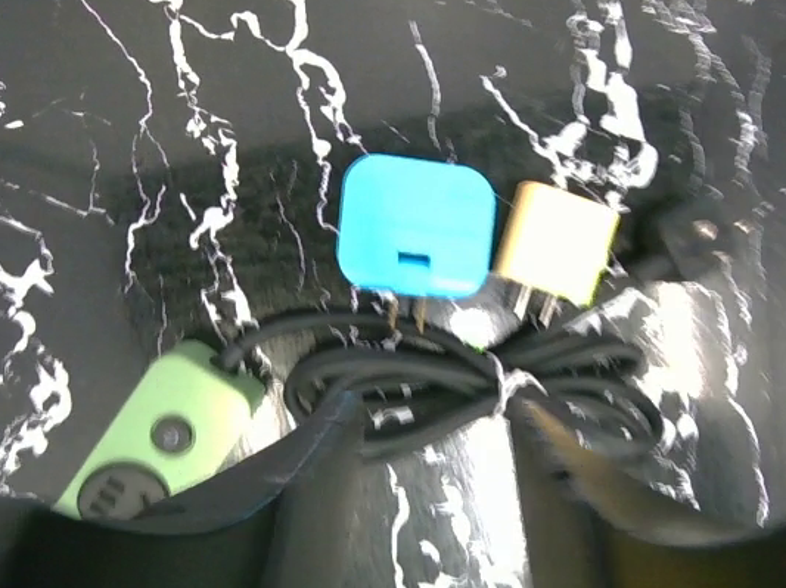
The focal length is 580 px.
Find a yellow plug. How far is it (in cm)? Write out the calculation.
Position in the image: (559, 232)
Edges: (503, 242), (602, 271)
Size in the image = √((602 - 503)² + (271 - 242)²) = 103 px
Real size ≈ 4.6 cm
Distance from the camera = focal length × real size / size in the image = 580 × 4.6 / 103 = 25.9 cm
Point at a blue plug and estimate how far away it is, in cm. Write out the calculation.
Position in the image: (418, 217)
Edges: (340, 218), (491, 236)
Size in the image = √((491 - 340)² + (236 - 218)²) = 152 px
Real size ≈ 6.3 cm
Distance from the camera = focal length × real size / size in the image = 580 × 6.3 / 152 = 24.0 cm
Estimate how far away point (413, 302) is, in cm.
26.8
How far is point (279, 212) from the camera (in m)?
0.255
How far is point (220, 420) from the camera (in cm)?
23.6
